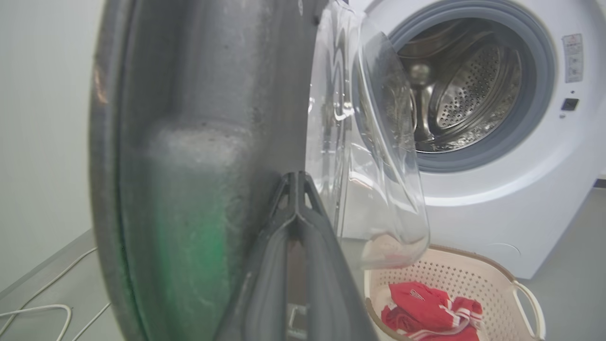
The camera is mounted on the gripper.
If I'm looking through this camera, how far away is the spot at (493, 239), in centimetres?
around 55.7 centimetres

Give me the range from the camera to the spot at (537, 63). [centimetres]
around 38.9 centimetres

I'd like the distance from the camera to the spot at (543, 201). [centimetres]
around 47.8 centimetres

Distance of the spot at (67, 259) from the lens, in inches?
around 30.0 inches

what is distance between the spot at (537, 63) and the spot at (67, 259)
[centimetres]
around 137.6 centimetres

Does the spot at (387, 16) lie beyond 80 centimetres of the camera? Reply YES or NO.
NO

